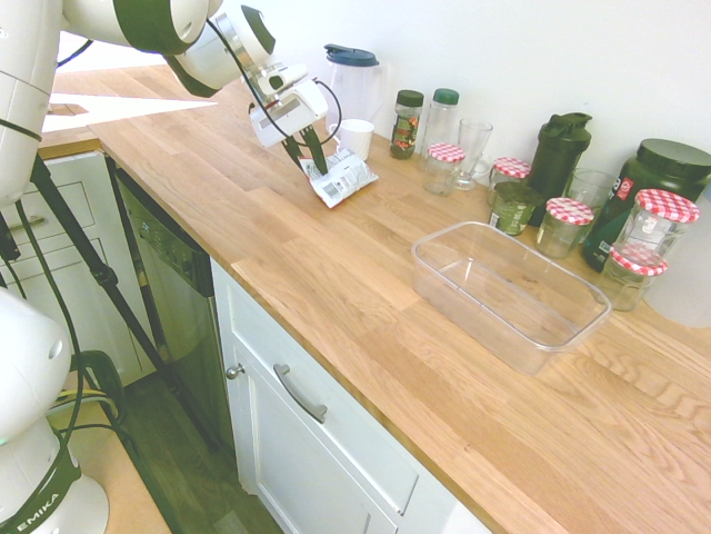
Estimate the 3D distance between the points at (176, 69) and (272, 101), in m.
0.208
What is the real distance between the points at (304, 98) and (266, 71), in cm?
9.4
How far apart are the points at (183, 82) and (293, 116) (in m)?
0.203
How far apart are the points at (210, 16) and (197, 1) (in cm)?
30.6
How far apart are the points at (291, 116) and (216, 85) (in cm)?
14.9
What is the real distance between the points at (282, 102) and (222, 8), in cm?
17.9
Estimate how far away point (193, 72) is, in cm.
71.0
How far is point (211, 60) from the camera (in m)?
0.713
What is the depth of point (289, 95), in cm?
80.6
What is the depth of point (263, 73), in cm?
80.5
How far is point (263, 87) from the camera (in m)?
0.809
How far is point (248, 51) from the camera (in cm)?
71.7
